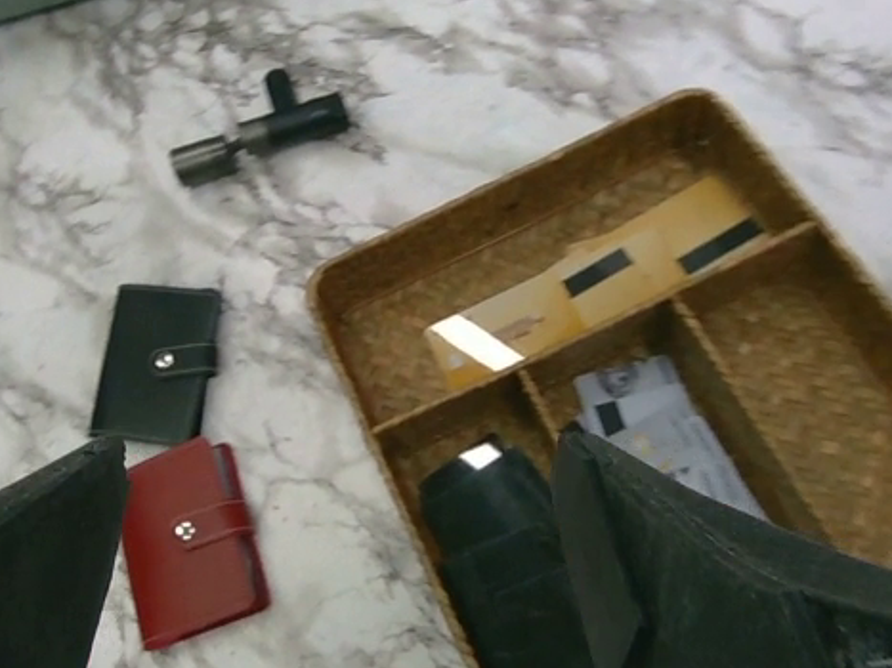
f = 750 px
My fingers vs the black card holder at pixel x=161, y=359: how far apart, left to right? Give it in inches.
Something like 5.0 inches to the left.
The gripper tips — how far from the red wallet? Give it in inches.
Distance is 12.0 inches.
Compared with the jaws, is the tray at pixel x=845, y=426 on the left or the right?
That's right.
How far is the tray at pixel x=845, y=426 from where the picture was taken? Give it in inches.
15.3 inches, roughly.
Give me the range from the camera to the black card holder at pixel x=161, y=359. Give it in inches.
18.6 inches or so.
